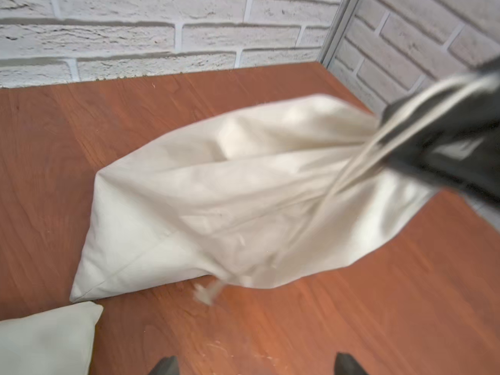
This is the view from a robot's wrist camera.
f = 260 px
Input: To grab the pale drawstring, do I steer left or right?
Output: right
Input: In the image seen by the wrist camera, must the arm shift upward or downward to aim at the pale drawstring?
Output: up
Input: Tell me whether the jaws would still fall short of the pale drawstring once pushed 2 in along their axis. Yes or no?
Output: No.
